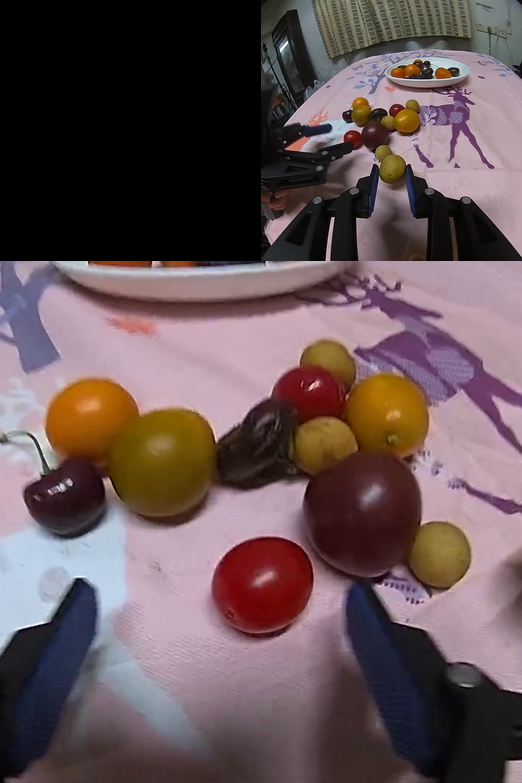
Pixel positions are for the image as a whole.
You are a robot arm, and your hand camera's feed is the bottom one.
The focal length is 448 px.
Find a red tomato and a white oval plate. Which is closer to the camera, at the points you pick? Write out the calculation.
Red tomato: pixel (260, 584), depth ≈ 12.2 cm
White oval plate: pixel (210, 290), depth ≈ 24.4 cm
Depths: 12.2 < 24.4
Answer: red tomato
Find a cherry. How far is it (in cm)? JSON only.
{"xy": [65, 497], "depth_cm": 15.0}
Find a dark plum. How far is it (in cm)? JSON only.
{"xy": [361, 510], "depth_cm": 12.9}
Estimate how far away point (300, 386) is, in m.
0.180
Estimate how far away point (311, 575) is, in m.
0.130
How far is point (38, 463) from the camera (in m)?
0.184
